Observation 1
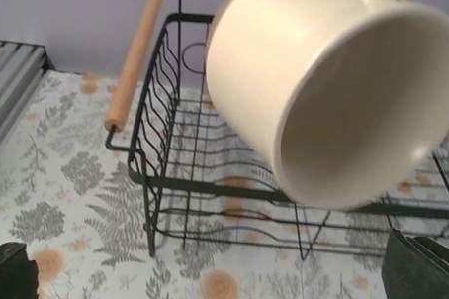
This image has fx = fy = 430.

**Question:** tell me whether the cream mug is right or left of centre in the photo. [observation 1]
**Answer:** right

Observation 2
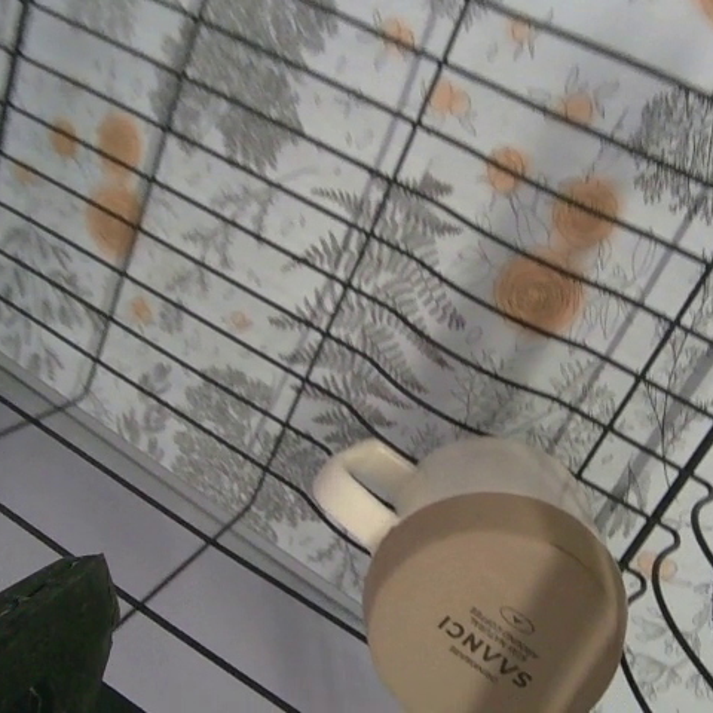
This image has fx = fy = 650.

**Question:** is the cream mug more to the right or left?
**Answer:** right

